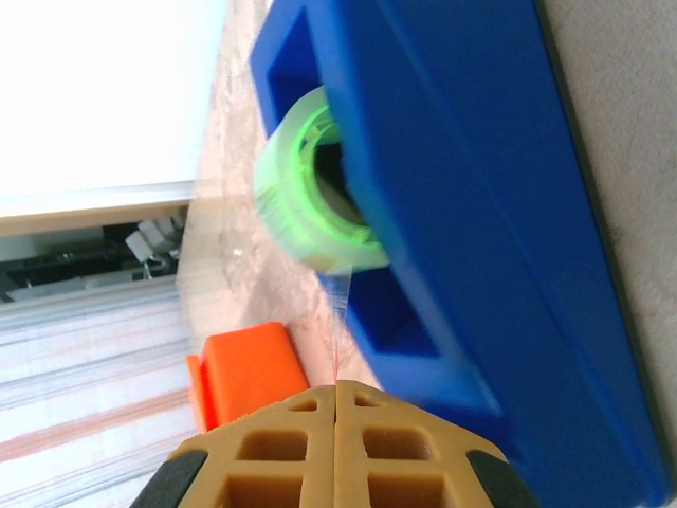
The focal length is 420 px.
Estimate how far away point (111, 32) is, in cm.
40.2
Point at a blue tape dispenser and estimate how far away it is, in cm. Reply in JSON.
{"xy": [476, 212], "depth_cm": 9.1}
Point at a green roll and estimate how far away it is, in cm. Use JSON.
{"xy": [308, 191], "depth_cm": 9.1}
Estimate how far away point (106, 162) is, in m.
0.575
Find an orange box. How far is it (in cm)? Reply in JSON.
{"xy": [249, 370], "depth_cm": 29.7}
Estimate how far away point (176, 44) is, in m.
0.438
